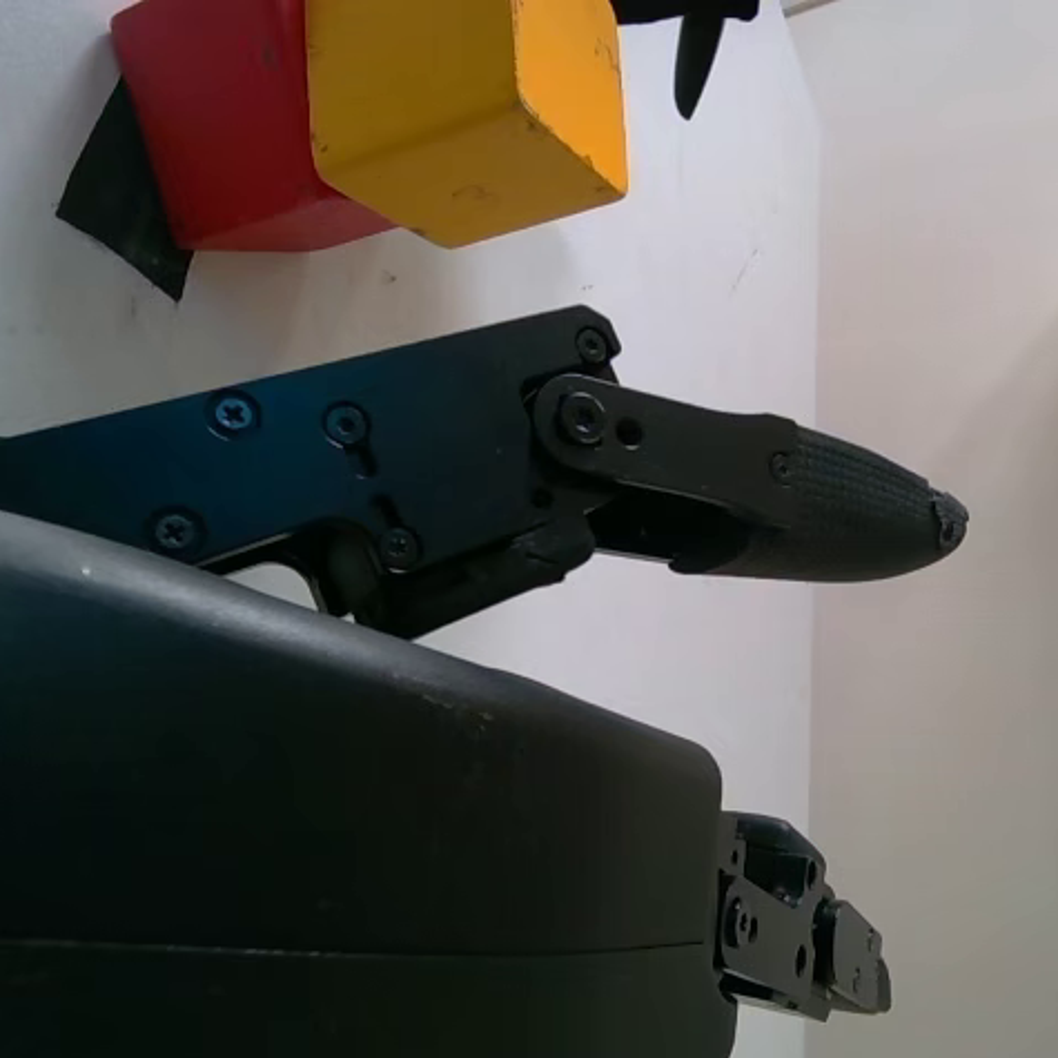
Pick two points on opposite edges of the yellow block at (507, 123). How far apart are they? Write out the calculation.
True size: about 6.3 cm
Endpoints: (312, 123), (622, 123)
Size in the image = 622 - 312 = 310 px
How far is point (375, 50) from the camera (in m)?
0.164
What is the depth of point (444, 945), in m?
0.066
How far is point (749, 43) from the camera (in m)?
0.652
